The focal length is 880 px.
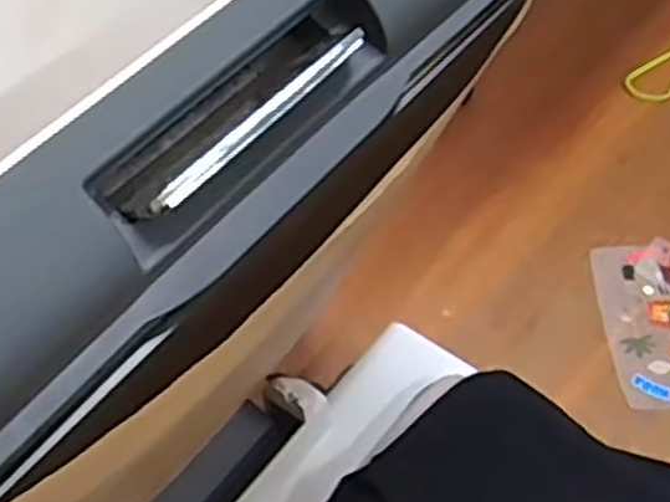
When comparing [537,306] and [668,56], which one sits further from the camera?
[668,56]

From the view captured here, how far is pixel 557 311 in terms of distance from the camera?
0.878m

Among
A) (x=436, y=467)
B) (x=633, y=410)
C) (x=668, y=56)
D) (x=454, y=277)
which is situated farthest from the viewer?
(x=668, y=56)

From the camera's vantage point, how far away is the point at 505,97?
108.9 cm

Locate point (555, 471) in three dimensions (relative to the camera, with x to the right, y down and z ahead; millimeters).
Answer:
(175, 174, 676)

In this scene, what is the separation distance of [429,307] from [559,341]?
138mm

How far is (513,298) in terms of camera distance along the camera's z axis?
891mm

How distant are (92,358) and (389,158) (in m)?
0.125

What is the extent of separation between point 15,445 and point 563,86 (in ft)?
3.093

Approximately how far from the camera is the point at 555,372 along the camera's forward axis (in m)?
0.844

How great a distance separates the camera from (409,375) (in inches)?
29.59

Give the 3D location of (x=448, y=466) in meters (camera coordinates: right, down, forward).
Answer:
(0.090, 0.169, 0.678)

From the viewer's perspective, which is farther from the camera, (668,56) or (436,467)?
(668,56)

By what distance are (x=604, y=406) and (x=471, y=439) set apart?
206mm

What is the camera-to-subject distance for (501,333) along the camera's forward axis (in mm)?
871

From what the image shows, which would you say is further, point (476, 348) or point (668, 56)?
point (668, 56)

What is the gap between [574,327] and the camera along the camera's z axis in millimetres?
870

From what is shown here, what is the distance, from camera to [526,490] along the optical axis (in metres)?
0.665

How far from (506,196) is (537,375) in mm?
238

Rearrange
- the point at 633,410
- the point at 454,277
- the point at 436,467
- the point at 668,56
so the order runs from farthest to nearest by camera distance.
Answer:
the point at 668,56, the point at 454,277, the point at 633,410, the point at 436,467

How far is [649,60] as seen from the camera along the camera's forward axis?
43.32 inches

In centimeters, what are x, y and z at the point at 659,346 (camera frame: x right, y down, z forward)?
(32.9, 9.6, 86.0)

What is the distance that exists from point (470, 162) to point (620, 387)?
0.336 metres
